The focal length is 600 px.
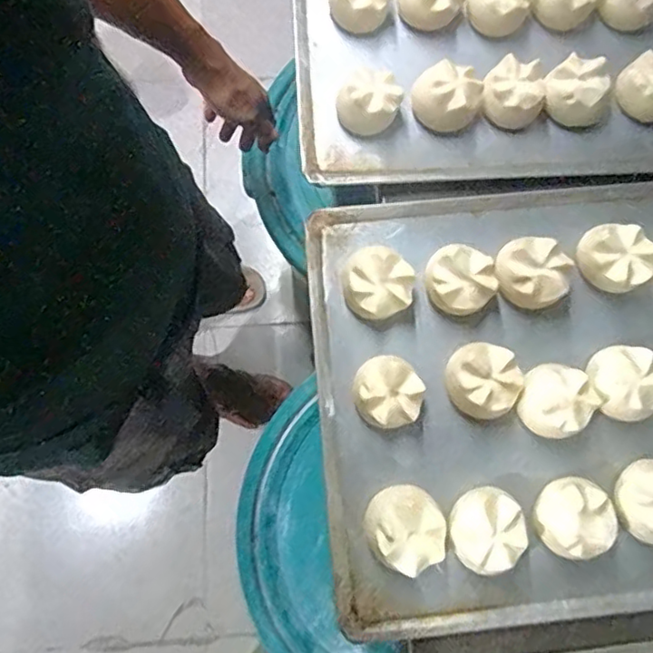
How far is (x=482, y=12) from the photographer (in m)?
0.514

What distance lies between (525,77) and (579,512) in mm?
351

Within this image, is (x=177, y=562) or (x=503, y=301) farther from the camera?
(x=177, y=562)

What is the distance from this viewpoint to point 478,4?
1.676 feet

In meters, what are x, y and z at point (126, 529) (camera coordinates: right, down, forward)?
(-0.393, 0.392, 1.260)

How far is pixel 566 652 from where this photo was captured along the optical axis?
47.8 cm

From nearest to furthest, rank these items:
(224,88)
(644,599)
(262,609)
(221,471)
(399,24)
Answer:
(644,599) < (399,24) < (224,88) < (262,609) < (221,471)

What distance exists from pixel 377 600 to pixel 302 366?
32.47 inches

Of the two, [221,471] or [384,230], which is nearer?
[384,230]

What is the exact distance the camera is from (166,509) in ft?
4.121

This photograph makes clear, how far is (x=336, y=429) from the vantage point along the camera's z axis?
49.8 centimetres

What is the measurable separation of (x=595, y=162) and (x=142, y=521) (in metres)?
1.093

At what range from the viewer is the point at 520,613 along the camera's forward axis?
479 mm

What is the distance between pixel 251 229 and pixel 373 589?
937 millimetres

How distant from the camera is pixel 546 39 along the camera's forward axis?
532 mm

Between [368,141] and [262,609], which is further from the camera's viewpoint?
[262,609]

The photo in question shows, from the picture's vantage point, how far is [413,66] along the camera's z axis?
510mm

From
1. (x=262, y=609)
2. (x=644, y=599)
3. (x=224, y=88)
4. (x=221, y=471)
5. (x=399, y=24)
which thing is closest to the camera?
(x=644, y=599)

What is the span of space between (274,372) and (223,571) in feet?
1.265

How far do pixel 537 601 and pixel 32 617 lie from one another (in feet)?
3.536

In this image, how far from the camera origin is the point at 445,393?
1.629ft

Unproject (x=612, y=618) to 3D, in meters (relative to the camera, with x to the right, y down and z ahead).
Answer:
(0.215, 0.216, 0.479)

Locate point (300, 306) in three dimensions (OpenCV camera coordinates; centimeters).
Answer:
(-5.3, -4.8, 128.8)
